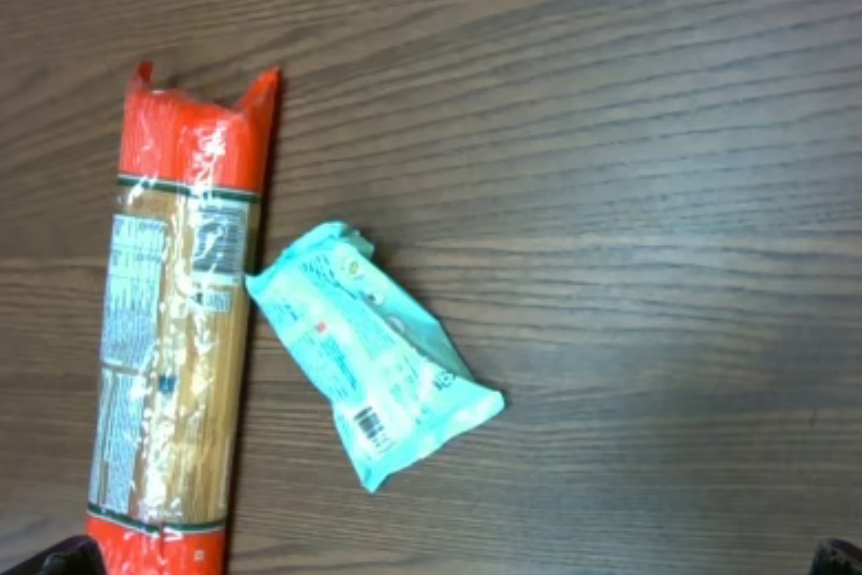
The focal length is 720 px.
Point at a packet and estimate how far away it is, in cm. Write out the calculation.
Pixel: (363, 339)
Endpoints: (306, 235), (437, 448)
Size in pixels = √((437 − 306)² + (448 − 235)²) = 250 px
True size ≈ 12.5 cm
Depth = focal length × true size / size in pixels = 720 × 12.5 / 250 = 36.0 cm
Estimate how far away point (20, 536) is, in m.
0.460
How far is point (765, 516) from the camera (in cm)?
32.7
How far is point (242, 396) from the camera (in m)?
0.408
